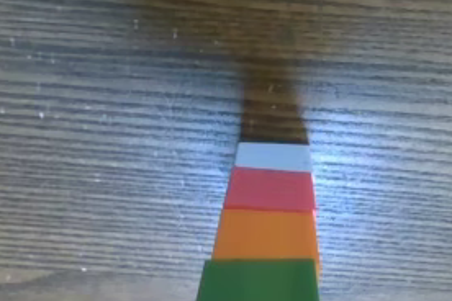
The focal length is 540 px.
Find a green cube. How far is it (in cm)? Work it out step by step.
Position in the image: (254, 288)
Edge pixels: (199, 296), (316, 286)
Span in the image = sqrt((316 - 199)**2 + (296 - 286)**2) = 117 px
Actual span ~ 2.6 cm
Depth = focal length * actual span / span in the image = 540 * 2.6 / 117 = 12.0 cm
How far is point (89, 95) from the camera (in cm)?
18.5
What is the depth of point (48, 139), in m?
0.192
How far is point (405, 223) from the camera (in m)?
0.206
